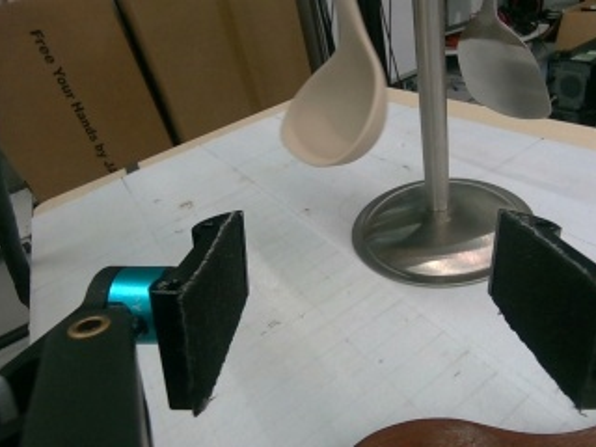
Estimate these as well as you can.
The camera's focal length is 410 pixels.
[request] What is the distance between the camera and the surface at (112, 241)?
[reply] Approximately 452 mm
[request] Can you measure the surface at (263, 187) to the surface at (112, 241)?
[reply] Approximately 172 mm
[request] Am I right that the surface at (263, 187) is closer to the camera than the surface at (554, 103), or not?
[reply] Yes
